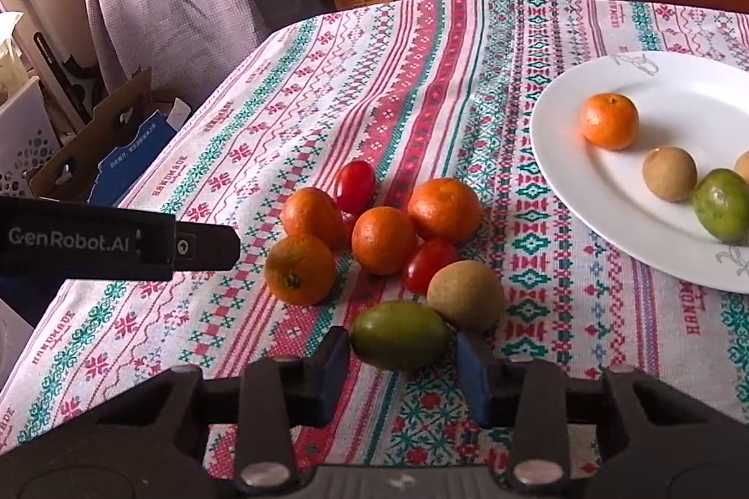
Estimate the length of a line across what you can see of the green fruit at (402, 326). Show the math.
True size ~ 2.4 cm
Opposite edges: (398, 372), (405, 300)
Apparent size = sqrt((405 - 398)**2 + (372 - 300)**2) = 72 px
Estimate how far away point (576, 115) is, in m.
0.246
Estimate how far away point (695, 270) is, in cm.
16.0
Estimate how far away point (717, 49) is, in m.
0.292
